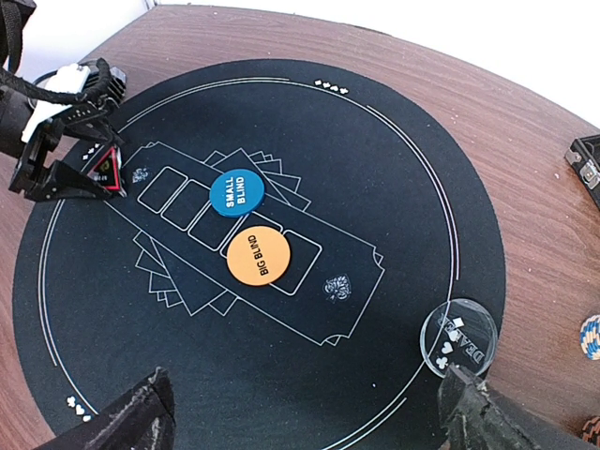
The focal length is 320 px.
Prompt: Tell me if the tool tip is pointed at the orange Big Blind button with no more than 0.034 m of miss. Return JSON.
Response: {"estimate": false}

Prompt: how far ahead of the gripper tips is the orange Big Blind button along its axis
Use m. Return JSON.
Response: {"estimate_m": 0.149}

